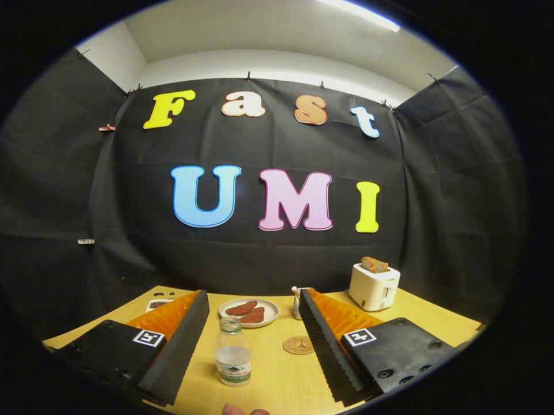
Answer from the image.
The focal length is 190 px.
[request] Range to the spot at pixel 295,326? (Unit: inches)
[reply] 17.6 in
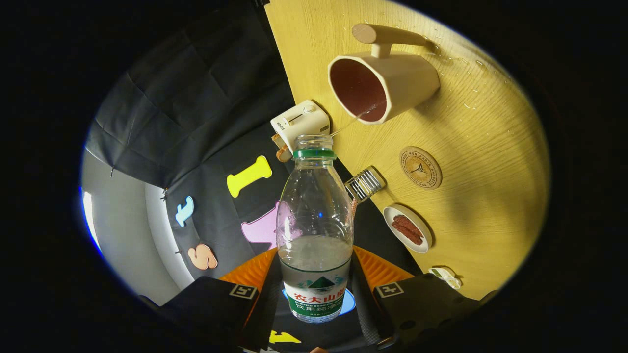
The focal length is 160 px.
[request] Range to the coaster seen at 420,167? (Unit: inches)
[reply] 10.5 in
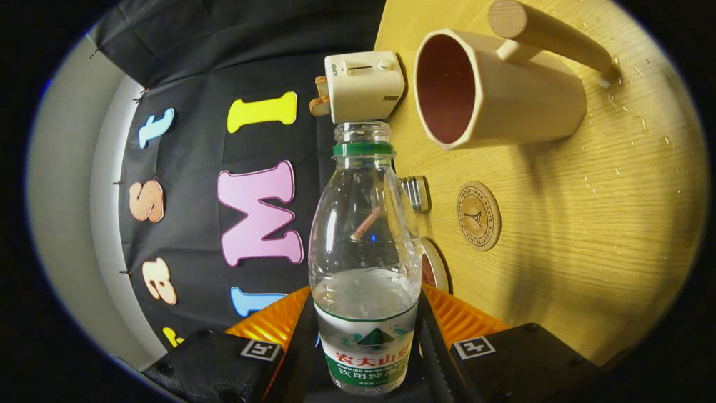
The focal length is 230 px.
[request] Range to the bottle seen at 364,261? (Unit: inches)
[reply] 4.0 in
